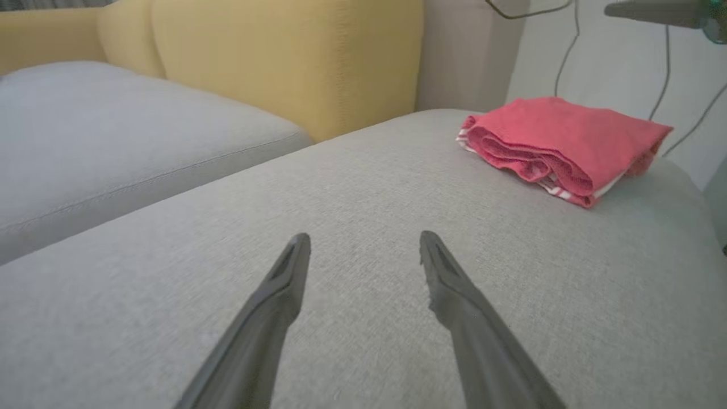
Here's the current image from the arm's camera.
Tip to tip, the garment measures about 0.213 metres.
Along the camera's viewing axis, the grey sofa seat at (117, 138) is 0.491 metres out.
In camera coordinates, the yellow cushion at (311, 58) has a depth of 0.574 metres.
